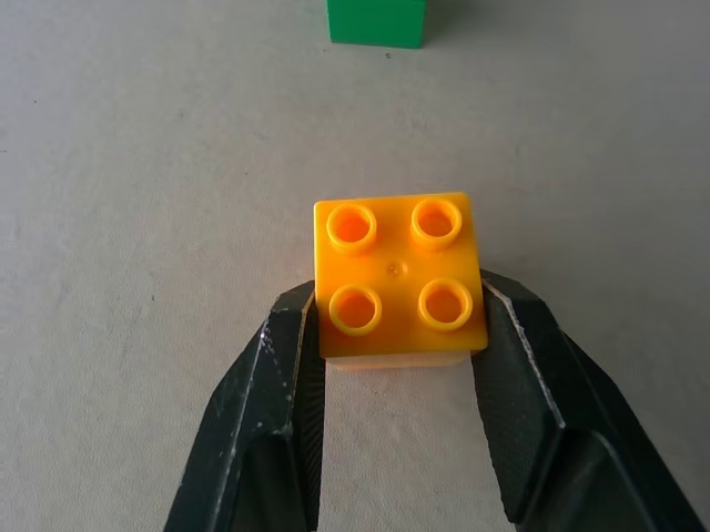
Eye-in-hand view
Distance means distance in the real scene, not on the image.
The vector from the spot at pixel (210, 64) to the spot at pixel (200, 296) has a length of 8.8cm.
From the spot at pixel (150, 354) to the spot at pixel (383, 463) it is 7.0cm.
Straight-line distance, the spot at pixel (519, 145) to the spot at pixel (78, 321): 14.4cm.
